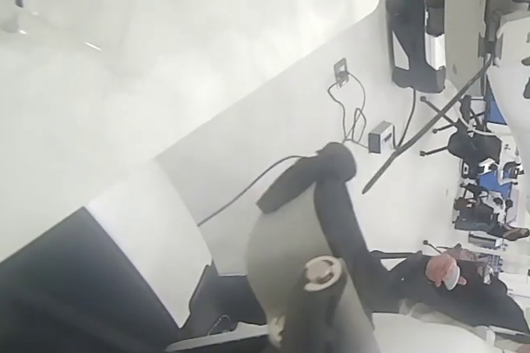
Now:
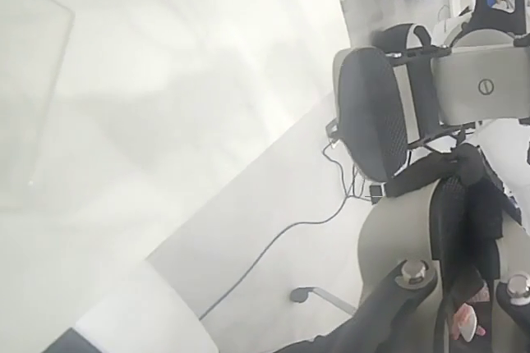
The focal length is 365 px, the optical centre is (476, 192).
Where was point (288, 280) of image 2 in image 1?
hidden
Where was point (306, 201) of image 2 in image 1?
[305, 136]
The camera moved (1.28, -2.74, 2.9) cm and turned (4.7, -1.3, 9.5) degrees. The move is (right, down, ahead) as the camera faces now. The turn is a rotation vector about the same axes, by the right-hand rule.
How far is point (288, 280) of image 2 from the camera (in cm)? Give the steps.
In image 1: hidden, so can't triangulate
Depth by eye ~ 143.9 cm
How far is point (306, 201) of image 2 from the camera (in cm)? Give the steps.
In image 1: (305, 136)
Lens distortion: small
Without the rotation = (305, 136) rotated by (-4.7, 1.3, -9.5) degrees = (312, 194)
Shift in y = 194 - 201 = -7 px, too small to triangulate
Depth by eye ~ 155.7 cm
